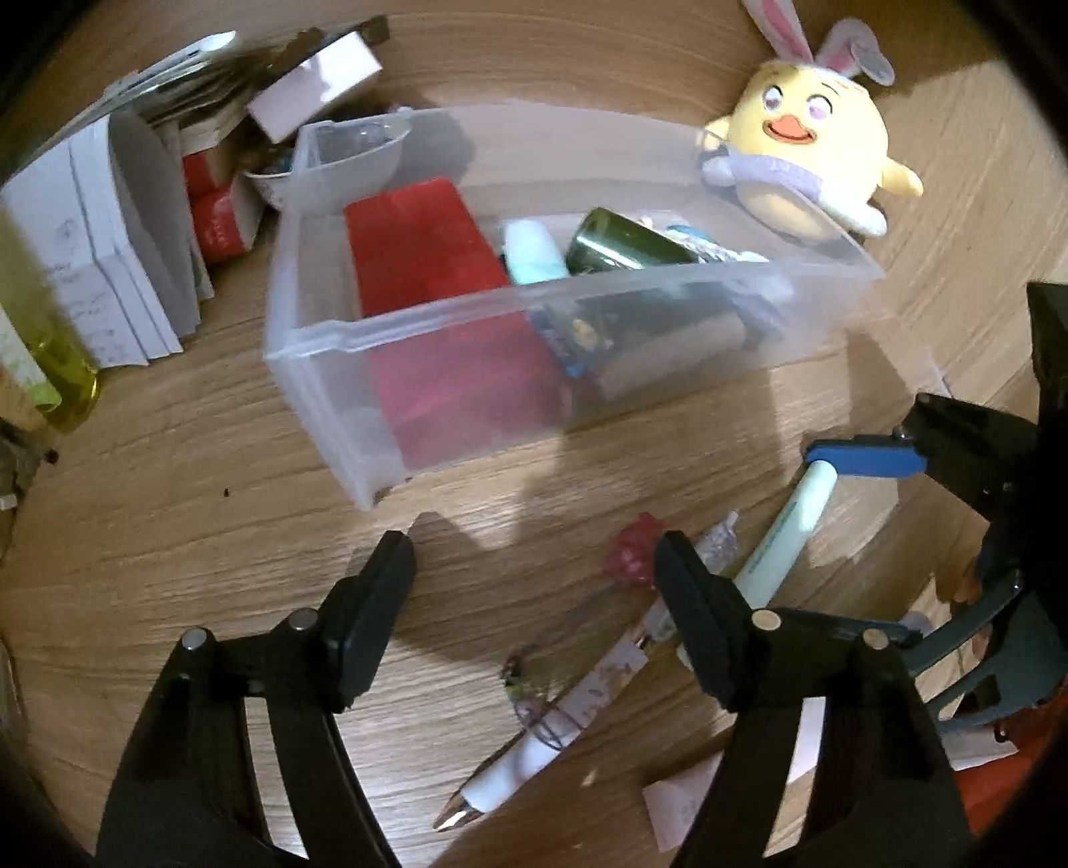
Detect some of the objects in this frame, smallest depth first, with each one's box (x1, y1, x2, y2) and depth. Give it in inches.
- white floral pen: [433, 513, 737, 831]; 3.3 in
- clear plastic box: [266, 103, 882, 509]; 3.5 in
- red box: [368, 313, 571, 471]; 3.9 in
- red box: [344, 178, 509, 316]; 5.9 in
- red box: [192, 174, 264, 264]; 6.0 in
- light blue eraser: [503, 220, 569, 285]; 6.1 in
- white bowl: [245, 114, 411, 212]; 6.2 in

